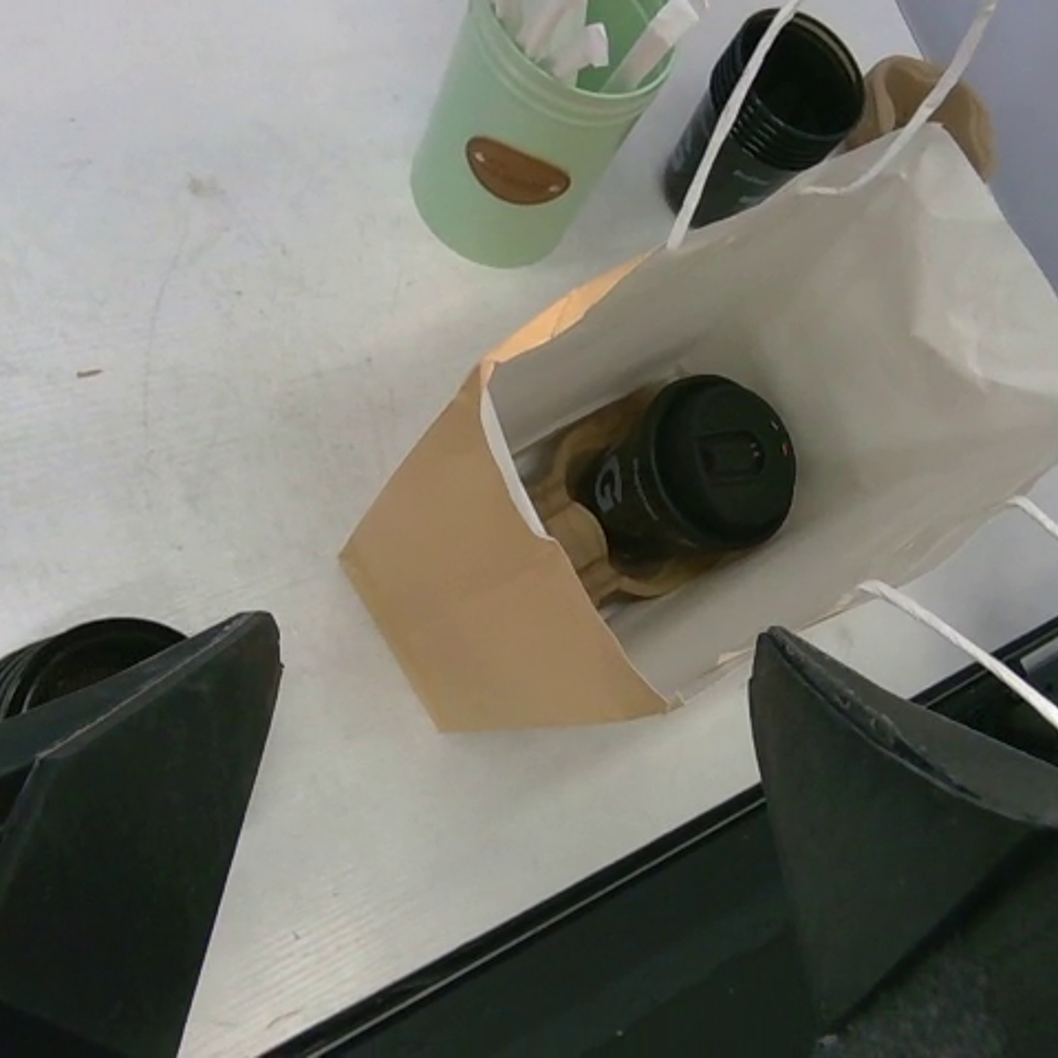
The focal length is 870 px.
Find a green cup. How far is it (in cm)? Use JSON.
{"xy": [516, 148], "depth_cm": 44.5}
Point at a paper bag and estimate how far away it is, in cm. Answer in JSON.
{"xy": [884, 309], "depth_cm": 35.5}
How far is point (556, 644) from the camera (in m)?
0.275
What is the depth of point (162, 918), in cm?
10.6
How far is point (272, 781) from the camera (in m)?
0.431
